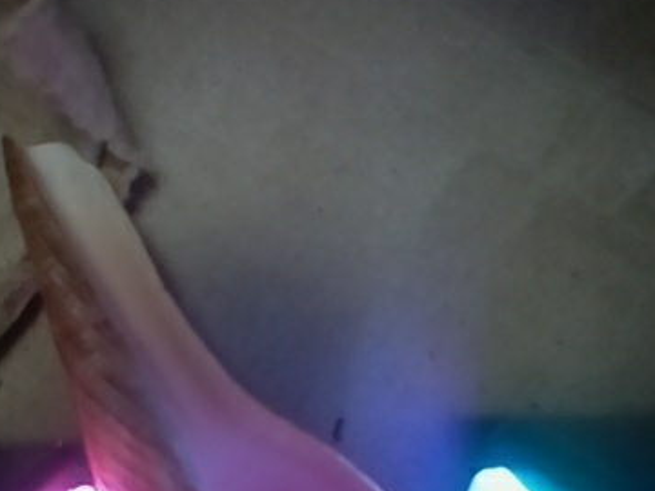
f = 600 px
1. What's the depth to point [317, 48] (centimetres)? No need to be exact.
6 cm
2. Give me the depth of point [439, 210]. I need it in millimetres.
62 mm
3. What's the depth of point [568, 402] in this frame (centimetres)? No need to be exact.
7 cm
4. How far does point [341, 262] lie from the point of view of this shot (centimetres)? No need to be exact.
6 cm
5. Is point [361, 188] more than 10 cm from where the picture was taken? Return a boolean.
False
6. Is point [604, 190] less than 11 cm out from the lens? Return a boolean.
True
